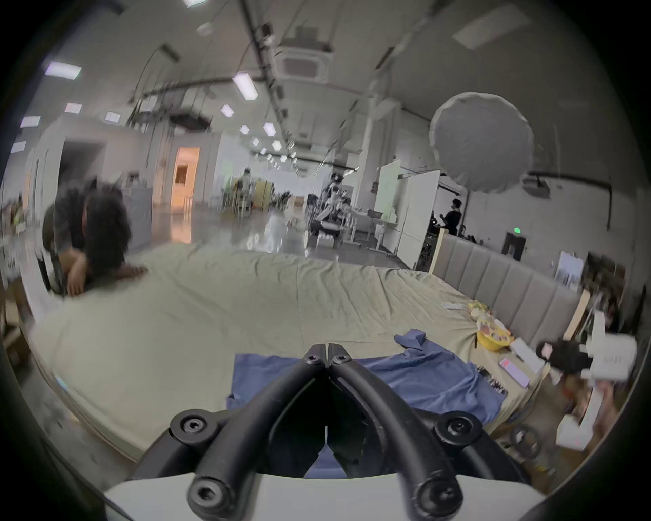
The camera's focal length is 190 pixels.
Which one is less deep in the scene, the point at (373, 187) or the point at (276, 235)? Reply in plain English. The point at (276, 235) is the nearer one.
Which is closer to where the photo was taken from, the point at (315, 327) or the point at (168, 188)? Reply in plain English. The point at (315, 327) sits closer.
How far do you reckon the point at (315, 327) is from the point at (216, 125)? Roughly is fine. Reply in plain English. My estimate is 28 ft.
